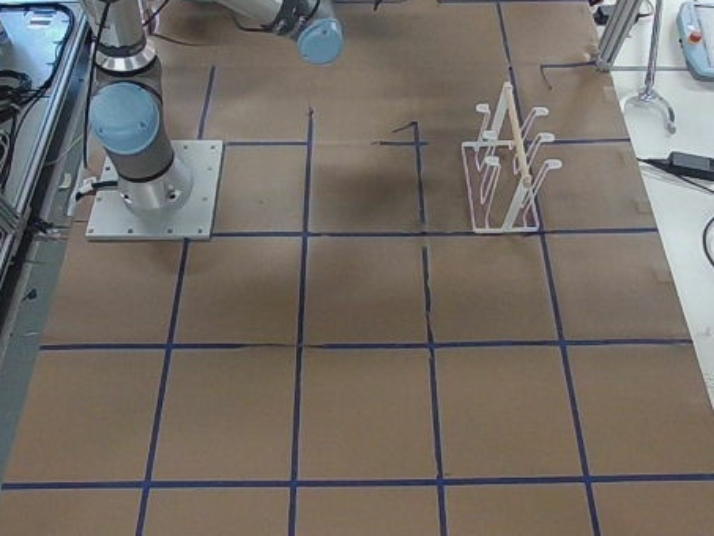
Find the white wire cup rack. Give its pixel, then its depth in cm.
(500, 202), 120.2 cm
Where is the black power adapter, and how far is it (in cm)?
(697, 166), 133.5 cm
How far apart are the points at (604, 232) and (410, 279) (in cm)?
41.1
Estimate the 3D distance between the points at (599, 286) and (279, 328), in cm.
61.4
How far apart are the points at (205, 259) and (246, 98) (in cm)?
43.4
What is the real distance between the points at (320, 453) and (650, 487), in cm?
53.4
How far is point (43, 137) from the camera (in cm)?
218.0
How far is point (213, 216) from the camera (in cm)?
119.1
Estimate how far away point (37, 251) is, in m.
2.117
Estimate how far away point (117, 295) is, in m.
1.114
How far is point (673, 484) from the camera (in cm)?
93.6
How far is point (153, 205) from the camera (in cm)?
117.9
